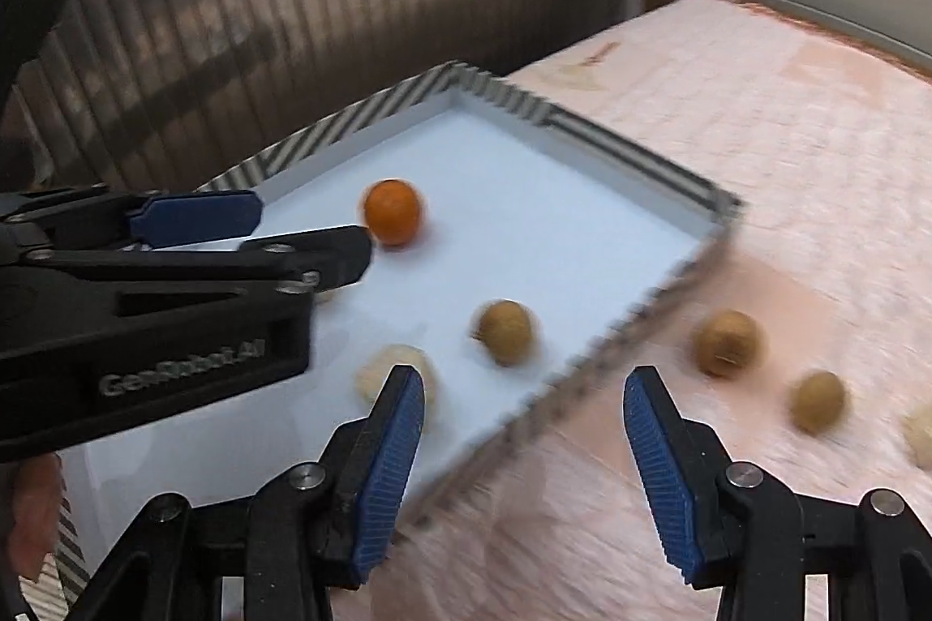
Find the distance between the small orange at pixel (392, 206) and the camera. -> 23.7cm
What does the small orange at pixel (392, 206) measure across? -> 3.0cm
What depth does the camera see the pink quilted bedspread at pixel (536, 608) at? -> 13.4cm
